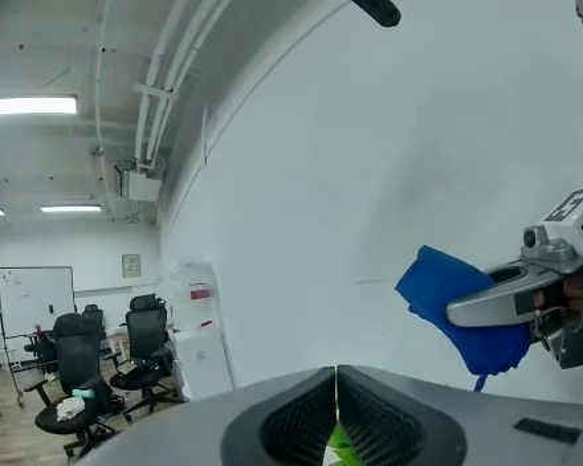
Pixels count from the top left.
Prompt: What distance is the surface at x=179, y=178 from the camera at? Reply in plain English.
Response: The surface at x=179, y=178 sits 2.543 m from the camera.

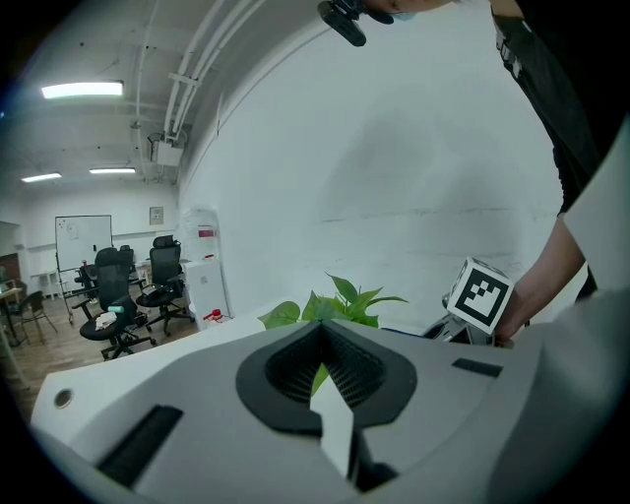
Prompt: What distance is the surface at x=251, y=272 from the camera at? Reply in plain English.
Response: The surface at x=251, y=272 sits 0.831 m from the camera.

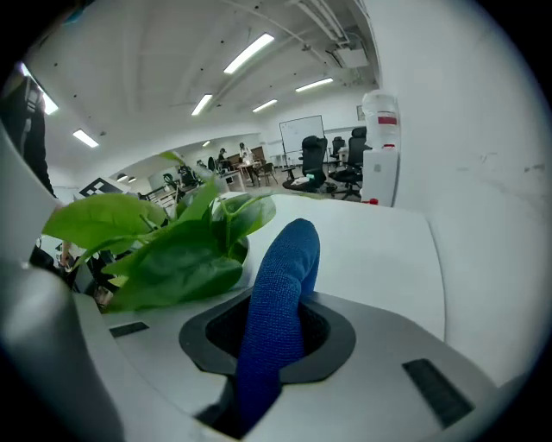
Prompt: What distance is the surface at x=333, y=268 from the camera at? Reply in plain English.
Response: The surface at x=333, y=268 sits 0.197 m from the camera.

